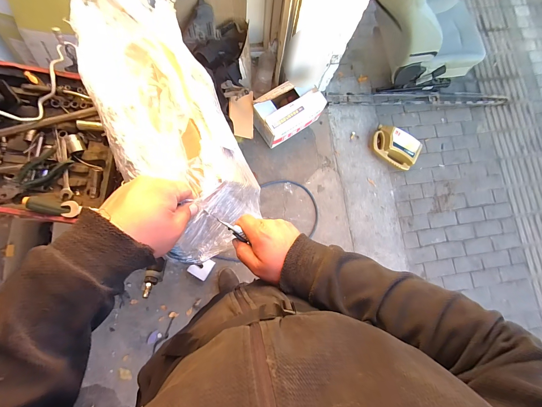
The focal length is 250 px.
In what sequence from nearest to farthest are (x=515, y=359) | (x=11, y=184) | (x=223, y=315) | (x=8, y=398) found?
1. (x=8, y=398)
2. (x=515, y=359)
3. (x=223, y=315)
4. (x=11, y=184)

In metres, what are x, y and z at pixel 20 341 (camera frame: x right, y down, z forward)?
(-0.201, 0.110, 0.202)

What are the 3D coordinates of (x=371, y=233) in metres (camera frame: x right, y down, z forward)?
(0.604, 0.178, 1.528)

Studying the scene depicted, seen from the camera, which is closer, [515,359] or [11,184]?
[515,359]

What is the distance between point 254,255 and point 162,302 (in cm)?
117.7

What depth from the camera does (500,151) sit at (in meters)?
1.720

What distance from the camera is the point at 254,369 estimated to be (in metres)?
0.222

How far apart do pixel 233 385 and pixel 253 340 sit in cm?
4.7

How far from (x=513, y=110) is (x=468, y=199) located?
0.726 meters

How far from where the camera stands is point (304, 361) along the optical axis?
23.1 centimetres

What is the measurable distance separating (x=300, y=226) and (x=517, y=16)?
7.264 ft

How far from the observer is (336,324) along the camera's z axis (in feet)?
0.931

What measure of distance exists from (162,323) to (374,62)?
2026mm

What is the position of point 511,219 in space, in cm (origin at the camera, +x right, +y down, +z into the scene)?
(161.2, 11.1, 169.8)

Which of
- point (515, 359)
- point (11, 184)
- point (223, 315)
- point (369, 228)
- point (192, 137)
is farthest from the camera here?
point (369, 228)

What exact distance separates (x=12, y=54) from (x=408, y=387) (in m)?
1.782

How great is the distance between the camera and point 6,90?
619mm

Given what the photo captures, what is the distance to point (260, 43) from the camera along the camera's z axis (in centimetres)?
148.0

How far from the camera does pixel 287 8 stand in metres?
1.032

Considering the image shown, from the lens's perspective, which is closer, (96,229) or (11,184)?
(96,229)

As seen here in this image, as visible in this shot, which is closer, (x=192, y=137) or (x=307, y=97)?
(x=192, y=137)

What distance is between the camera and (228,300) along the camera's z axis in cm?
38.5

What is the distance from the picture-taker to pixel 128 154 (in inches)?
13.77
